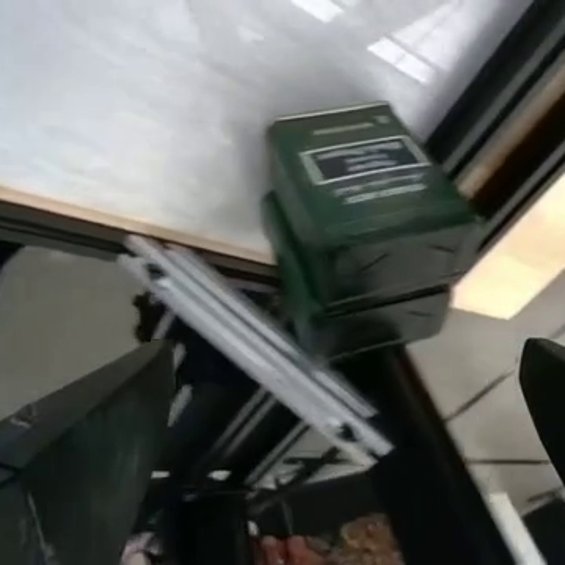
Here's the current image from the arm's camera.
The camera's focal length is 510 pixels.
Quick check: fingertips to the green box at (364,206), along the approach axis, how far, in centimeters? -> About 9.9 cm
